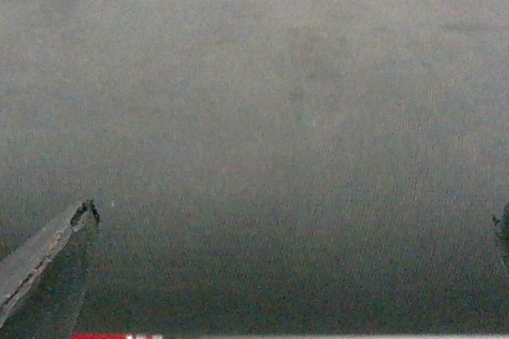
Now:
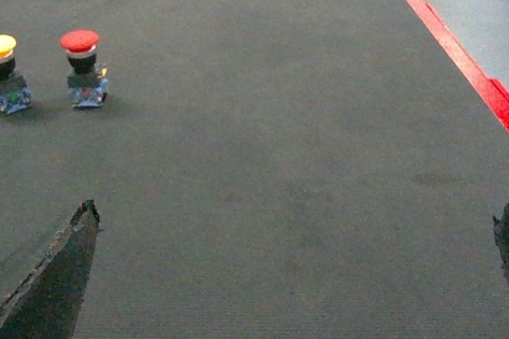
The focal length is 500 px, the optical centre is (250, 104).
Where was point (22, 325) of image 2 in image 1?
on the gripper
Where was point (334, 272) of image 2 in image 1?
[352, 99]
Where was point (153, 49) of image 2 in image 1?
out of view
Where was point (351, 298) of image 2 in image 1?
[375, 121]
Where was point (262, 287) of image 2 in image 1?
[261, 112]
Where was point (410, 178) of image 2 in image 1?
[437, 28]
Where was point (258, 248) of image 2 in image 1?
[256, 80]
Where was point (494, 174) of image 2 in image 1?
out of view
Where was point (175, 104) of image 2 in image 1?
out of view
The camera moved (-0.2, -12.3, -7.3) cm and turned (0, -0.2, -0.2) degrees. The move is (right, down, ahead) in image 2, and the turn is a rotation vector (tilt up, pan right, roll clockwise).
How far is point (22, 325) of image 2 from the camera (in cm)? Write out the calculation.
Match in image 1: it moves with the camera, so can't triangulate
Depth ≈ 7.3 cm
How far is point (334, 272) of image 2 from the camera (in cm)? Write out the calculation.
Match in image 1: (352, 99)
Lens distortion: small
With the camera's turn undone = (352, 99) rotated by (0, 0.2, 0.2) degrees = (354, 99)
Disparity in y = 99 − 272 = -173 px
Pixels from centre = 99 − 104 = -5 px
Depth = (focal length × move down − pixels from centre × move ahead) / disparity = (500 × (-12.3) − (-5) × (-7.3)) / (-173) = (-6150 − 36.5) / (-173) = -6186.5 / (-173) = 35.8 cm
